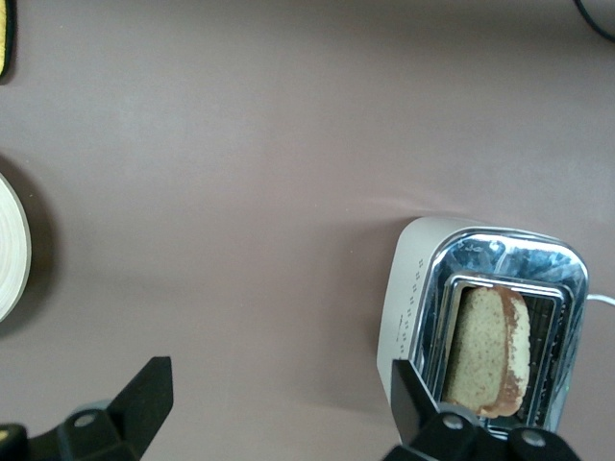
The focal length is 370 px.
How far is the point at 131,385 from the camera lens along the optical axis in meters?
0.12

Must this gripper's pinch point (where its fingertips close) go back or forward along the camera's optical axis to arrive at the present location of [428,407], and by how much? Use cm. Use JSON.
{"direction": "back", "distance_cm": 5.0}

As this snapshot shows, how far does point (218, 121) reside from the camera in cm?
50.8

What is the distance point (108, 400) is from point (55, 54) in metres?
0.51

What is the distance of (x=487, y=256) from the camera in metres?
0.34

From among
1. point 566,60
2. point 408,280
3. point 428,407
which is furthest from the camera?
point 566,60

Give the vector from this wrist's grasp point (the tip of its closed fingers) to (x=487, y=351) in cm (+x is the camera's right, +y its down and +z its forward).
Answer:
(16.5, 4.5, 15.8)

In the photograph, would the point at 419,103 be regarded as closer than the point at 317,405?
Yes

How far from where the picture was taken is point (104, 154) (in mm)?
518

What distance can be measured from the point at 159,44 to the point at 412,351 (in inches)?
19.60

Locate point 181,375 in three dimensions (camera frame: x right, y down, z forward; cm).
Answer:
(-19.2, 21.3, 55.1)

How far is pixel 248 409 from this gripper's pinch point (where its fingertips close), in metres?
0.45

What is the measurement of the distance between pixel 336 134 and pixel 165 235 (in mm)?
279

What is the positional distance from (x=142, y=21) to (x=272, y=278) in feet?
1.28

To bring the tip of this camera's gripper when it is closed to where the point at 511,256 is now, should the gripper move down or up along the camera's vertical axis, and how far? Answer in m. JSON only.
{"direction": "up", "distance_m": 0.037}

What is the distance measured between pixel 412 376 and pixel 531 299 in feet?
0.94

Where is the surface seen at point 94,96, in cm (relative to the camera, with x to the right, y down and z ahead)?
(-29.8, -18.8, 50.9)

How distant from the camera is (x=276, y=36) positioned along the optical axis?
49.4 cm

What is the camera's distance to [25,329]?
1.806 feet

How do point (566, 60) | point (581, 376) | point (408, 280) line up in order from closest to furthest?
point (408, 280), point (566, 60), point (581, 376)

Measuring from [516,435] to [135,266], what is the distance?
53.3 cm

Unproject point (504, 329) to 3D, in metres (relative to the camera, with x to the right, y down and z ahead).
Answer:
(0.164, 0.083, 0.313)

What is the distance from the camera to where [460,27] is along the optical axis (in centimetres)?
48.6

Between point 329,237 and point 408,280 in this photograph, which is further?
point 329,237

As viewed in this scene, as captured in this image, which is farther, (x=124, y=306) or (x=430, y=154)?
(x=124, y=306)

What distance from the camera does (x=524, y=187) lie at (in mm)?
507

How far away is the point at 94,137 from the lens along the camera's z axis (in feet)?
1.69
